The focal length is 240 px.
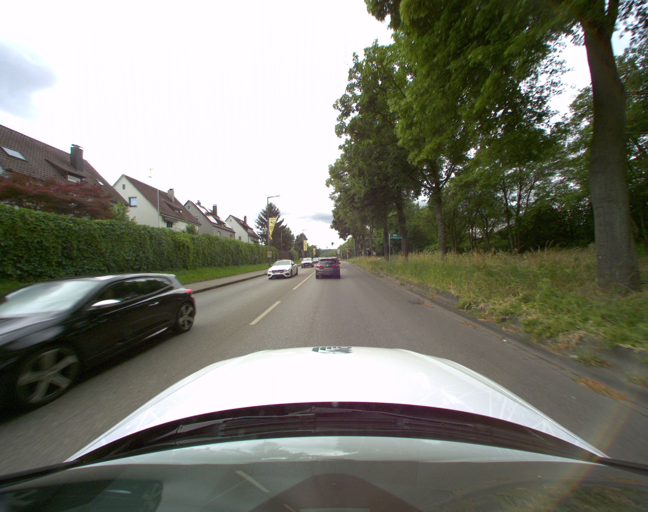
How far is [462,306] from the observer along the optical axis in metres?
6.29

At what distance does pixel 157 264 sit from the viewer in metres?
15.9

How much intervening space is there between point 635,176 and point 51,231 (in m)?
30.0

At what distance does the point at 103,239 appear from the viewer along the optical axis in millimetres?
12450

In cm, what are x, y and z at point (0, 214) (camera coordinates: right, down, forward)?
(-1168, -141, 865)

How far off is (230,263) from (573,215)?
3272cm

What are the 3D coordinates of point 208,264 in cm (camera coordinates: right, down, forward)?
(-1113, 95, 2241)

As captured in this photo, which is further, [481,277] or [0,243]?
[0,243]

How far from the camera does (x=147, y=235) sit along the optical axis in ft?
50.0

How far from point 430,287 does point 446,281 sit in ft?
2.51

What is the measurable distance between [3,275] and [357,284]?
1396cm

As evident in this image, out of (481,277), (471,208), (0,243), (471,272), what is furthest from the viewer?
(471,208)

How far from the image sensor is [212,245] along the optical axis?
23.2m

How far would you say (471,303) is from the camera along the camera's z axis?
612 centimetres

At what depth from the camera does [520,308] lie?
14.8 ft

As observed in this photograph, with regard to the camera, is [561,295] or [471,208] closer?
[561,295]

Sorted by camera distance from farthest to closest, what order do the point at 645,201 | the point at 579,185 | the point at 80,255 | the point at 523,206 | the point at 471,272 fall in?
1. the point at 523,206
2. the point at 579,185
3. the point at 645,201
4. the point at 80,255
5. the point at 471,272

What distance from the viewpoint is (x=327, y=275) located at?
1657cm

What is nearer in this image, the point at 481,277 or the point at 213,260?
the point at 481,277

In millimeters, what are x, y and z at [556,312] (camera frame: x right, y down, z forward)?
(4082, 1026, 4337)

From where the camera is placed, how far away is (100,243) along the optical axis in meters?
12.2

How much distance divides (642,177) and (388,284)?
631 inches

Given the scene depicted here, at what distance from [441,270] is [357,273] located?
1231 cm
